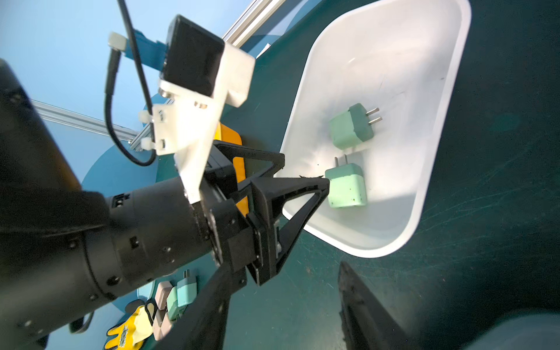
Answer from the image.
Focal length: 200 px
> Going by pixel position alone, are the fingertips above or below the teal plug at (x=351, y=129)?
below
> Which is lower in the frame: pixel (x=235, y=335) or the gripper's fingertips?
pixel (x=235, y=335)
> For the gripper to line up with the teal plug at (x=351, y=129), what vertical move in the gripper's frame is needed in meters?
up: 0.016 metres
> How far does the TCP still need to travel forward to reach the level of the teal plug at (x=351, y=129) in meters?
0.181 metres
